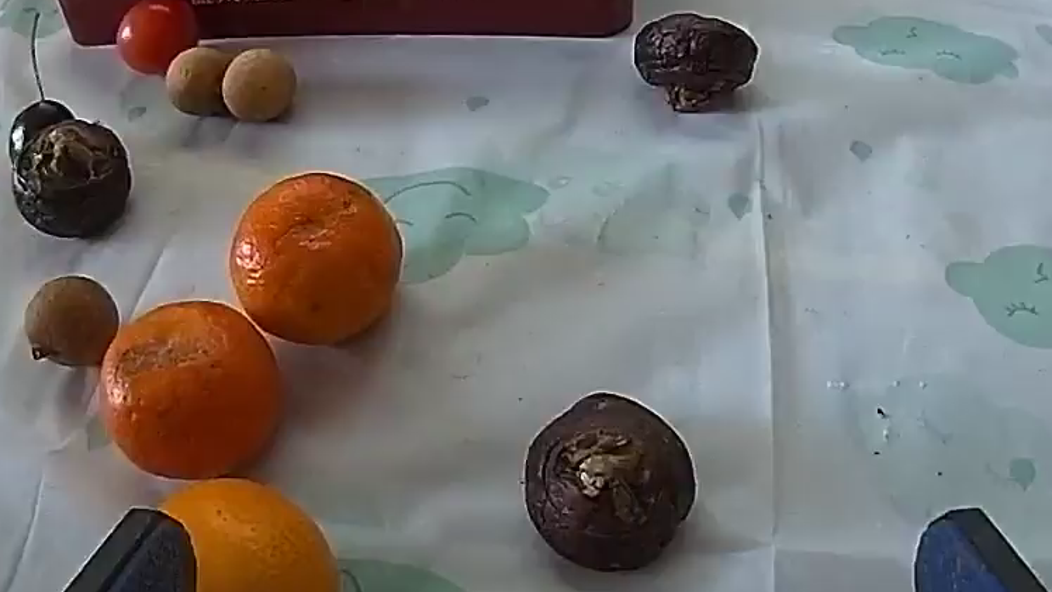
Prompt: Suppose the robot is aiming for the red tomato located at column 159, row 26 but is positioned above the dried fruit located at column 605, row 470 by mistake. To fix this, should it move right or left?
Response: left

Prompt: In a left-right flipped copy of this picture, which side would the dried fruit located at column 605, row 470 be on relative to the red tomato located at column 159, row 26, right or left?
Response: left

